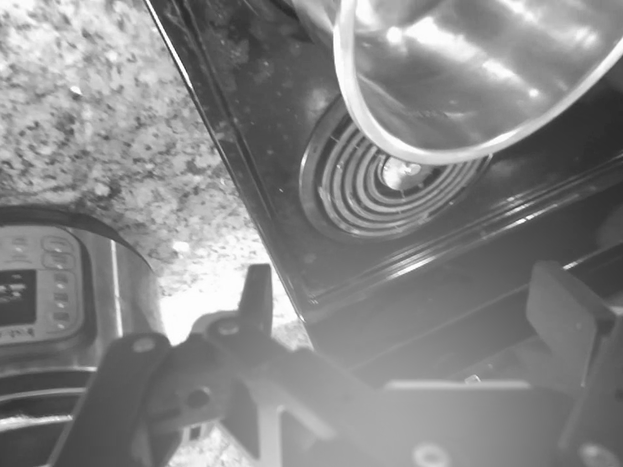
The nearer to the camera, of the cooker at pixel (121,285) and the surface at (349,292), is the cooker at pixel (121,285).
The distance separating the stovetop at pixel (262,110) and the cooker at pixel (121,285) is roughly 18.6 cm.
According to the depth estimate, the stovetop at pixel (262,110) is 37.0 cm from the camera.
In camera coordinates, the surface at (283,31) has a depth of 33.0 cm.
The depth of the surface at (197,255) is 54.2 cm.
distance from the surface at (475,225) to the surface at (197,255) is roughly 33.7 cm
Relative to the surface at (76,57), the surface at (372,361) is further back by 19.3 cm.
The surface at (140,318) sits 39.6 cm from the camera.
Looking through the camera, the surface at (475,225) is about 58.6 cm away.
